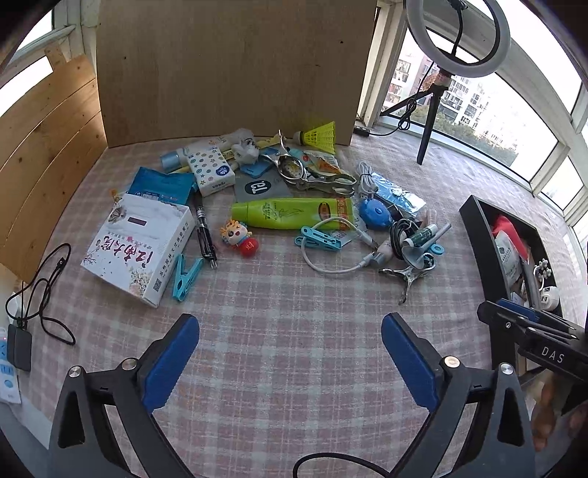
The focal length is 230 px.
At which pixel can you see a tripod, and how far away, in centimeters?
[426,121], 35.8 centimeters

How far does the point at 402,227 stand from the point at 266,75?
328 millimetres

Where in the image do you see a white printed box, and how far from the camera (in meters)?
(140, 246), 0.209 meters

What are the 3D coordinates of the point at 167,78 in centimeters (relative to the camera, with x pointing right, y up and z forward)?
(-22.6, 31.3, 28.0)

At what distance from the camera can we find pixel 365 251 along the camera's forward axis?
0.277 m

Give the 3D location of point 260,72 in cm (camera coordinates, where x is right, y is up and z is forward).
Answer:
(-5.1, 29.9, 29.4)

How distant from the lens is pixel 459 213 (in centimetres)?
34.7

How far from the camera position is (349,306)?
23.9 centimetres

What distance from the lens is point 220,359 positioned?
19.7 centimetres

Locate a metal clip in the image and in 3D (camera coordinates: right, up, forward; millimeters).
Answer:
(408, 274), at (142, -30, 247)

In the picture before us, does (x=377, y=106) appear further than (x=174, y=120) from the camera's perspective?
Yes

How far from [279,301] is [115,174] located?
1.258 ft

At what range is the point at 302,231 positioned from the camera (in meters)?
0.248

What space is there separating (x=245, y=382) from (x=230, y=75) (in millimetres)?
444

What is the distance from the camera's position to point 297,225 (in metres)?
0.271

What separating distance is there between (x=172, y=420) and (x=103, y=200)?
352mm

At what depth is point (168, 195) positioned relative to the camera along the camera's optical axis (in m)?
0.279

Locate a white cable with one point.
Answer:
(348, 270)

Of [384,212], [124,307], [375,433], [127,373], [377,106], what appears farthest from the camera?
[377,106]

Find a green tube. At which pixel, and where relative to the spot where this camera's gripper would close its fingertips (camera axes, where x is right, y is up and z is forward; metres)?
(294, 213), offset (0.005, 0.078, 0.143)

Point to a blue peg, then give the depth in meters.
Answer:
(186, 272), 0.239 meters

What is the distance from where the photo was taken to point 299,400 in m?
0.183
